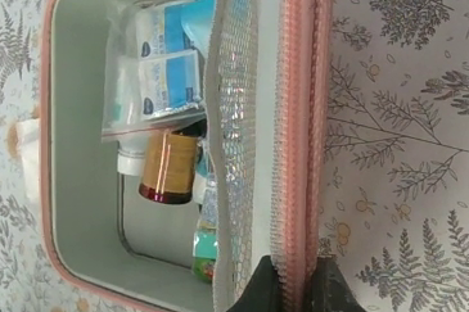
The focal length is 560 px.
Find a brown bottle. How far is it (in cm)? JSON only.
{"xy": [171, 148], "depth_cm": 44.3}
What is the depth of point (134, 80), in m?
0.449
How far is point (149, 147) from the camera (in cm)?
45.6
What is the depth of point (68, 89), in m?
0.471
